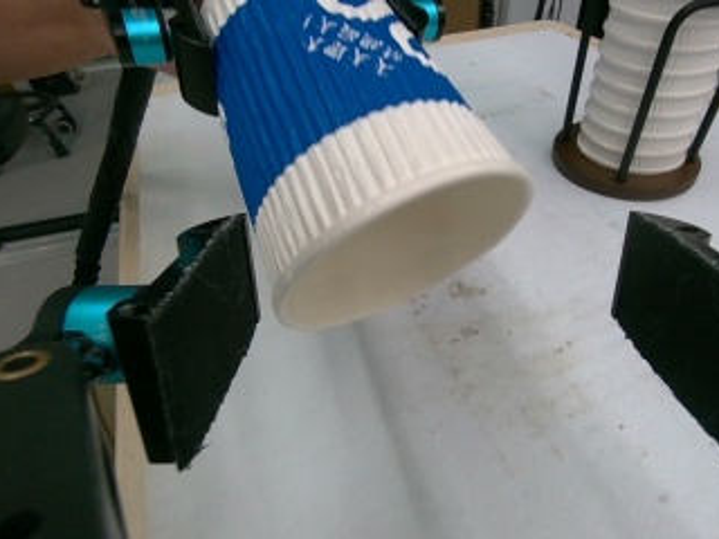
Q: Give the 3D distance separating the spot at (228,337) and the spot at (452,436). Give it in m.
A: 0.146 meters
Q: Looking at this photo, is the spot at (306,466) or the spot at (540,59) farther from where the picture was taken?
A: the spot at (540,59)
Q: Estimate depth: the spot at (634,414). Give it in m.
A: 0.211 meters
Q: Give the 3D distance separating the spot at (306,466) and the spot at (612,284). Give it in m.
A: 0.194 meters
